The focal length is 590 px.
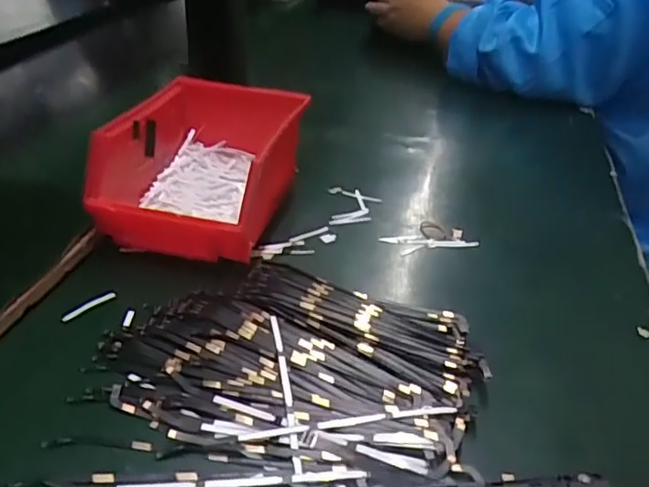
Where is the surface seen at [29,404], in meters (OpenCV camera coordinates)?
(-0.138, 0.076, 0.277)

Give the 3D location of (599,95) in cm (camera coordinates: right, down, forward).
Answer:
(29.9, -16.1, 64.1)

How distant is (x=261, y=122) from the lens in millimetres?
462

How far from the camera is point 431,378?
304 mm

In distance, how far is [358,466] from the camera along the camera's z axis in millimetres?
255

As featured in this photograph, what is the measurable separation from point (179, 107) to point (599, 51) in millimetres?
444

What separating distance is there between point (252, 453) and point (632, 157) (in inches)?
25.12

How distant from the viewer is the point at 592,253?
430mm

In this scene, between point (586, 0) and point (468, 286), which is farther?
point (586, 0)

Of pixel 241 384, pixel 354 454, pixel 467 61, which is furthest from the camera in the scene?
pixel 467 61

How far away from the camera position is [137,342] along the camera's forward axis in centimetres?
31.1

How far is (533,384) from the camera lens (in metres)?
0.306

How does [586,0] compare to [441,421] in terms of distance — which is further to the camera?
[586,0]

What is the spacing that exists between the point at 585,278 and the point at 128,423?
12.00 inches

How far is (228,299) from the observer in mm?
342

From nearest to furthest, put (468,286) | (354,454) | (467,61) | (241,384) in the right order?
(354,454) < (241,384) < (468,286) < (467,61)

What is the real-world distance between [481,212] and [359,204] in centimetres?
10.0

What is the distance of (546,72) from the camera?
0.638 m

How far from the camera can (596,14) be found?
0.599 meters

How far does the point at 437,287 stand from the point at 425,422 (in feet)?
0.369

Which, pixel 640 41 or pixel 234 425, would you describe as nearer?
pixel 234 425

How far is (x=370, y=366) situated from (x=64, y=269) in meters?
0.192

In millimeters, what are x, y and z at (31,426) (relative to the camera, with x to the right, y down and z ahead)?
(-132, 82, 266)
